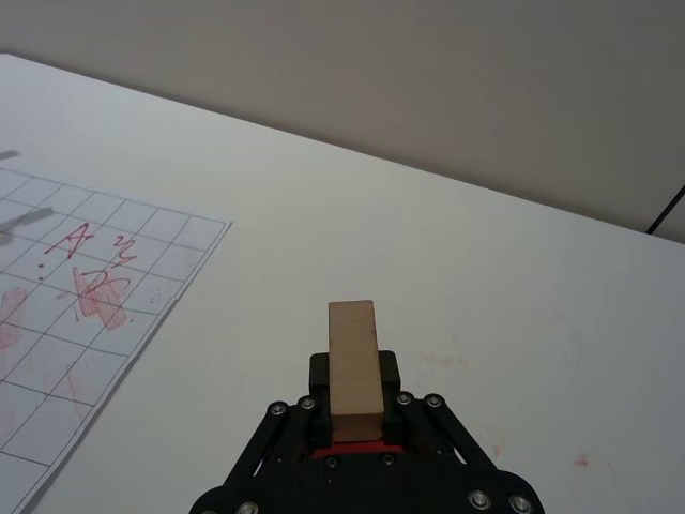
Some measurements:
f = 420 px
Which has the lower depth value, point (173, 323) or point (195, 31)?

point (173, 323)

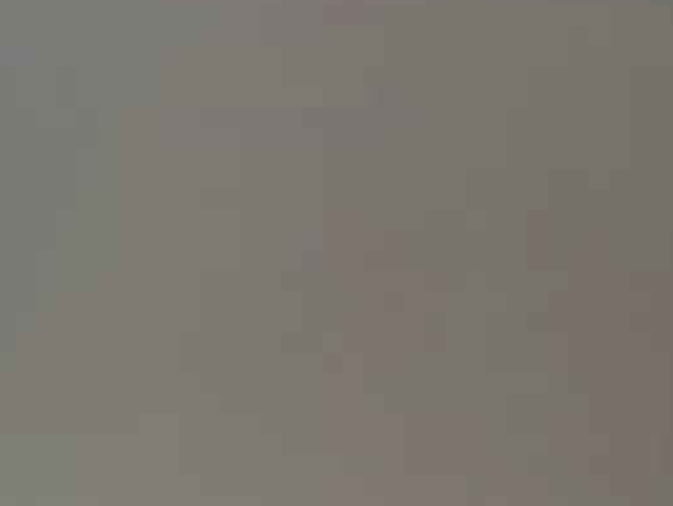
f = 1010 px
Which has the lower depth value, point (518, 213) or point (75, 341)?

point (518, 213)

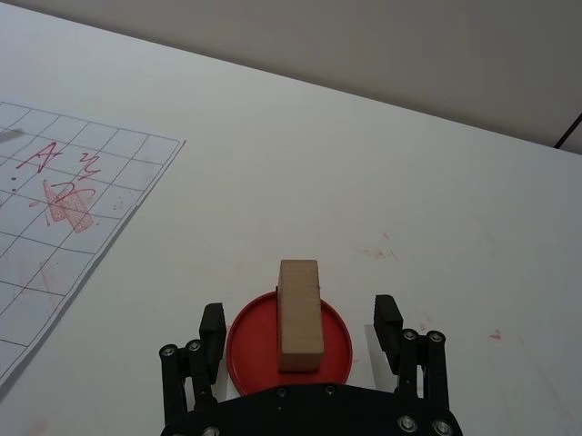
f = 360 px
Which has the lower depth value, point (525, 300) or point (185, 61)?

point (525, 300)

